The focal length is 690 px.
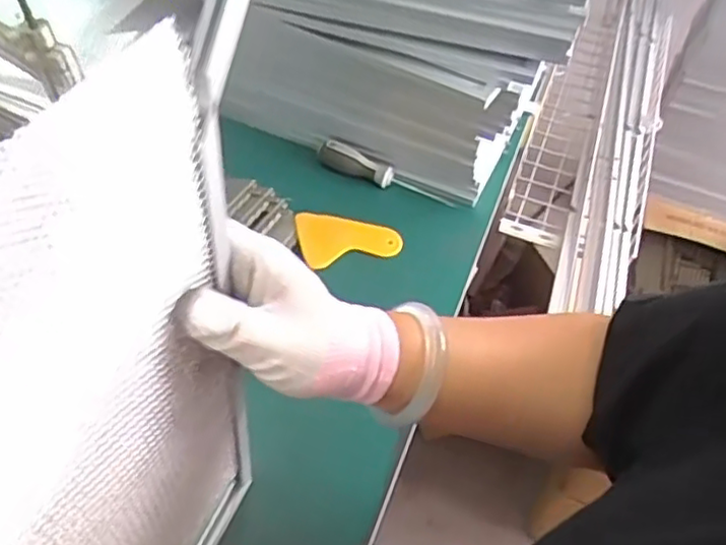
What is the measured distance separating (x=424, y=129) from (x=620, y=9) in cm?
79.7

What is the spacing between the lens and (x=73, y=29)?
0.753m

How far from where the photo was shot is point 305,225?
2.271ft

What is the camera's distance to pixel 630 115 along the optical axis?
111.5cm

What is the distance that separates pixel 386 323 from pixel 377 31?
0.320 meters

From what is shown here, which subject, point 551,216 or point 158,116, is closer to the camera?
point 158,116

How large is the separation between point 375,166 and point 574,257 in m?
0.367

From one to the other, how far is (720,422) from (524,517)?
1054 millimetres

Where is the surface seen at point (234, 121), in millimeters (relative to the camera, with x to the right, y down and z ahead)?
(-148, -173, 789)

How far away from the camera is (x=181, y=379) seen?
0.332 metres

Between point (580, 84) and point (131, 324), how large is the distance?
1067 mm

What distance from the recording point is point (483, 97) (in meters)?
0.598

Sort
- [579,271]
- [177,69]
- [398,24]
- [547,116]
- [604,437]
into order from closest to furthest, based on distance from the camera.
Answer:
[177,69], [604,437], [398,24], [579,271], [547,116]

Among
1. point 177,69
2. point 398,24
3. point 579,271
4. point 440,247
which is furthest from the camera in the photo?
point 579,271

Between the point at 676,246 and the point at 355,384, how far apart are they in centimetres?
102.3

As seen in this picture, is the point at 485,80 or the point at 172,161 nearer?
the point at 172,161

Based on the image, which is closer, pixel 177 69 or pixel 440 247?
pixel 177 69

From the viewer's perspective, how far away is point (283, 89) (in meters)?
0.727

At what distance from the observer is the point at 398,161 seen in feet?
2.393

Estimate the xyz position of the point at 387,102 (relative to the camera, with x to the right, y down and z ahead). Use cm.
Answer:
(2.4, -16.7, 67.3)

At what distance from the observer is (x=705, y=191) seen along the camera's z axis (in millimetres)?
1560

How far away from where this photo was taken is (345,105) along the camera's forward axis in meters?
0.708

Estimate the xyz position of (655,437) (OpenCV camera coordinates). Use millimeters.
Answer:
(140, 79, 328)
